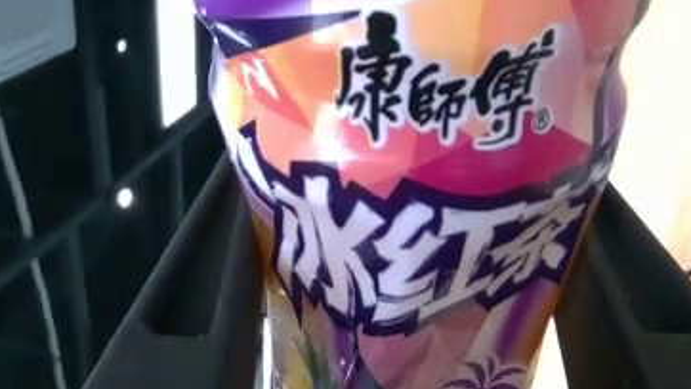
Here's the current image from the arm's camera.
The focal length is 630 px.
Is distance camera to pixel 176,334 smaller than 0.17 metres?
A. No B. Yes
B. Yes
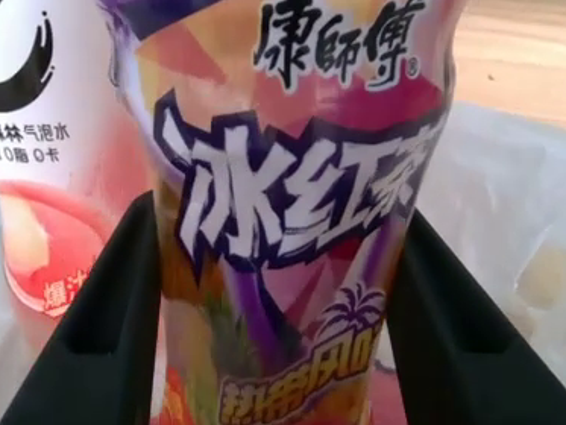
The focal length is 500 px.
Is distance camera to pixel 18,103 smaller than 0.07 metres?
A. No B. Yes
A. No
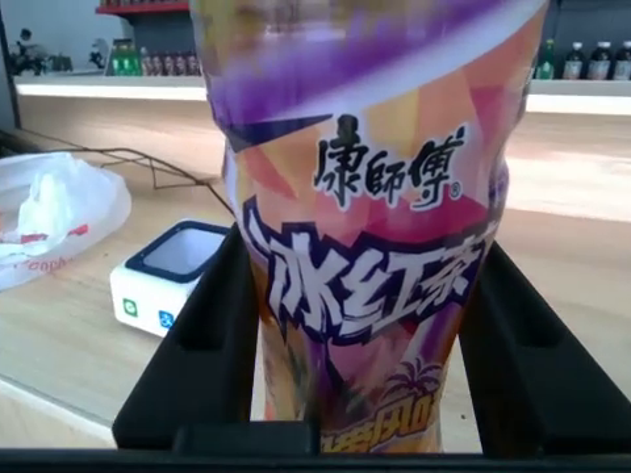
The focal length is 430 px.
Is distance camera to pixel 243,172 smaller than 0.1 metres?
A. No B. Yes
B. Yes
